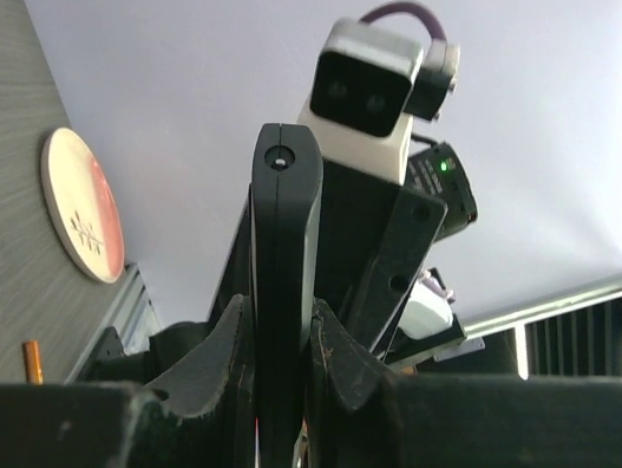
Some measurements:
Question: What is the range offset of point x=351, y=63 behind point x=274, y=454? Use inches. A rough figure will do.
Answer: 3 inches

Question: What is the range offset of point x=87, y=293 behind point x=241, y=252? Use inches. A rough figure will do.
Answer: 14 inches

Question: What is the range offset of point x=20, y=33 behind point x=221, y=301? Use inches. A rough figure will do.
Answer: 14 inches

